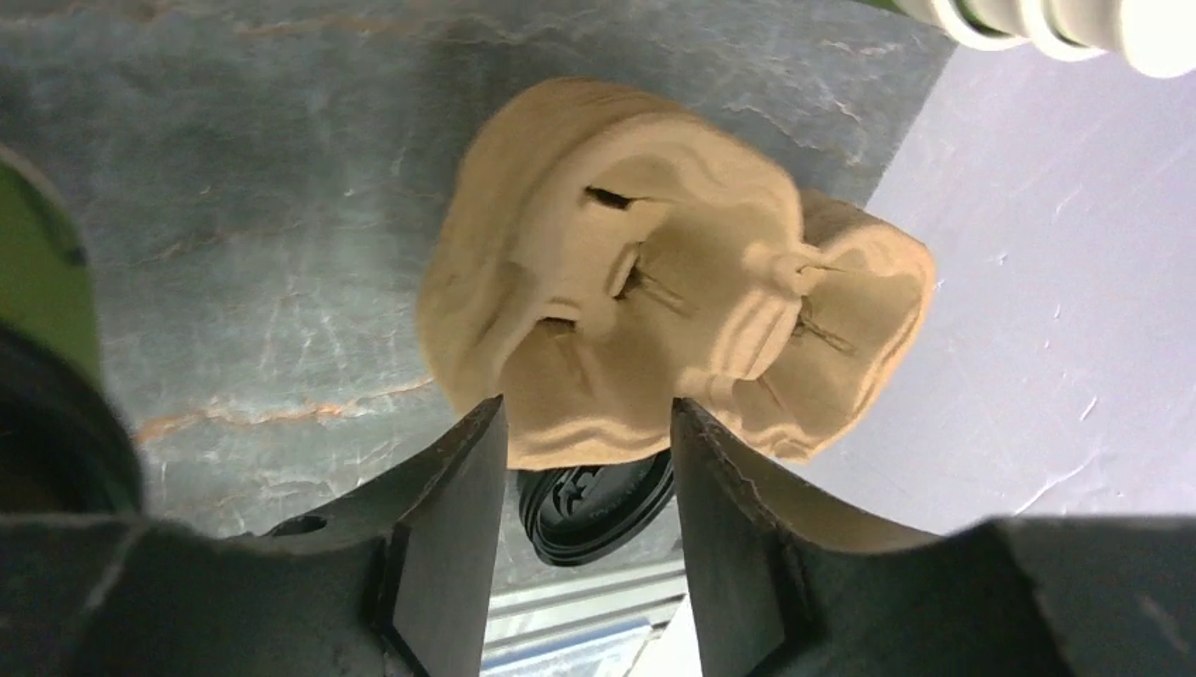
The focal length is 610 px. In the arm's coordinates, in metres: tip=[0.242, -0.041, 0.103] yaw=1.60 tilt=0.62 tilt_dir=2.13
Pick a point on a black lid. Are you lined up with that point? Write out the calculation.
Black lid: at (591, 504)
Going straight down, the gripper lands at: (447, 260)
Offset right in the image ≈ 0.051 m
Offset up in the image ≈ -0.145 m
Image right, in the arm's axes = (cos(yaw), sin(yaw)) = (cos(1.60), sin(1.60)) = (-0.029, 1.000)
Image up, in the arm's axes = (-sin(yaw), cos(yaw)) = (-1.000, -0.029)
Move = offset right × image right + offset up × image up = 0.051 × (-0.029, 1.000) + (-0.145) × (-1.000, -0.029) = (0.144, 0.055) m
Target = tip + move = (0.242, -0.041) + (0.144, 0.055) = (0.386, 0.014) m
Distance to move = √(0.144² + 0.055²) = 0.154 m
Lined up (within 0.02 m)? 0.154 ≥ 0.02, so no
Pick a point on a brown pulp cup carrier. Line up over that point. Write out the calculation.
Brown pulp cup carrier: at (645, 281)
Going straight down, the gripper lands at: (447, 260)
Offset right in the image ≈ 0.044 m
Offset up in the image ≈ 0.006 m (as if seen from straight overhead; perspective puts the point's pixel below the landing spot)
Image right, in the arm's axes = (cos(yaw), sin(yaw)) = (cos(1.60), sin(1.60)) = (-0.029, 1.000)
Image up, in the arm's axes = (-sin(yaw), cos(yaw)) = (-1.000, -0.029)
Move = offset right × image right + offset up × image up = 0.044 × (-0.029, 1.000) + 0.006 × (-1.000, -0.029) = (-0.007, 0.044) m
Target = tip + move = (0.242, -0.041) + (-0.007, 0.044) = (0.235, 0.003) m
Distance to move = √((-0.007)² + 0.044²) = 0.045 m
Lined up before the move (within 0.02 m)? 0.045 ≥ 0.02, so no
